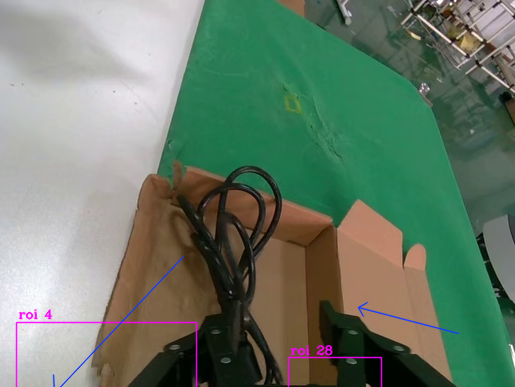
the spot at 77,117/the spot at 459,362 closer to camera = The spot at 77,117
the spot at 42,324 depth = 236 mm
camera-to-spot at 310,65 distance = 595 mm
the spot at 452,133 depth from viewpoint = 2904 mm
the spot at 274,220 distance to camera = 314 mm
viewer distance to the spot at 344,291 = 321 mm
